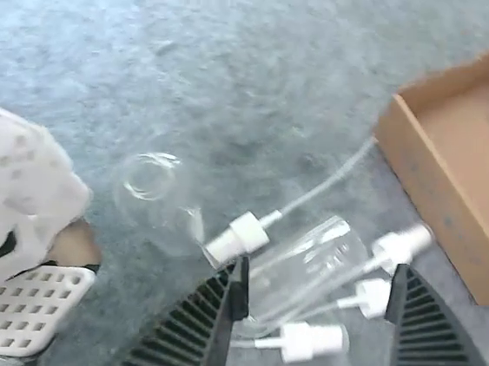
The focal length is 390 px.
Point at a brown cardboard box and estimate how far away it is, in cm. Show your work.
Position in the image: (478, 178)
Edge pixels: (464, 64), (468, 288)
Apparent span = √((468 - 464)² + (288 - 64)²) = 224 px
True span ≈ 17.0 cm
Depth = focal length · true span / apparent span = 390 · 17.0 / 224 = 29.6 cm
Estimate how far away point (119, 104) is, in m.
0.302
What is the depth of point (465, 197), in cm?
25.7
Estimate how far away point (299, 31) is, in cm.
34.5
